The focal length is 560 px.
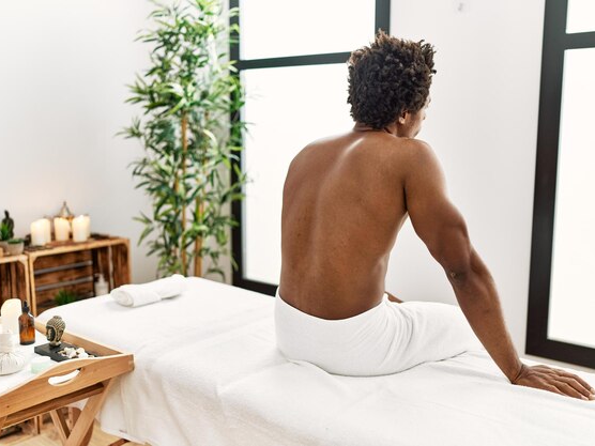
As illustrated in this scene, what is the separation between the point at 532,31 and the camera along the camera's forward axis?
222cm

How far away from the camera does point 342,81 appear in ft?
9.66

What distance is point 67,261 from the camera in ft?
9.33

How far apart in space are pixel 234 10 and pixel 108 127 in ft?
3.11

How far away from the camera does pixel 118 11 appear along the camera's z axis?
304 cm

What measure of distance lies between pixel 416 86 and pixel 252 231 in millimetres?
2131

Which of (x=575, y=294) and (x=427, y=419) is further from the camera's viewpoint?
(x=575, y=294)

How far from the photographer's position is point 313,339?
1500 mm

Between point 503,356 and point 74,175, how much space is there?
2343 mm

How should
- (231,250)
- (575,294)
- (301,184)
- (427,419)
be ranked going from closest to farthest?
(427,419)
(301,184)
(575,294)
(231,250)

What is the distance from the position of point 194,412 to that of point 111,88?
212 cm

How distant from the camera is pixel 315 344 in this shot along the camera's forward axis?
1.50 m

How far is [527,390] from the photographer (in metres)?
1.36

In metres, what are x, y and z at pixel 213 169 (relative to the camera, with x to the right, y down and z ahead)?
(-0.47, -0.30, 3.16)

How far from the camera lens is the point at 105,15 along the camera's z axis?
9.79ft

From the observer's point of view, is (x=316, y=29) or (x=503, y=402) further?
(x=316, y=29)

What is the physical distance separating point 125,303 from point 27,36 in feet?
4.80

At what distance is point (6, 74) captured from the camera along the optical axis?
2620 mm

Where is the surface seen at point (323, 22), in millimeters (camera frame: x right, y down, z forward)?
(141, -1075, 3010)

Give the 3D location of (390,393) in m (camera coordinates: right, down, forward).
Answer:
(0.23, 0.42, 1.38)

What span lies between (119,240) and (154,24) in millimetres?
1270

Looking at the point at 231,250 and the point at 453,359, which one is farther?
the point at 231,250

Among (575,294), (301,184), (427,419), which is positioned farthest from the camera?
(575,294)
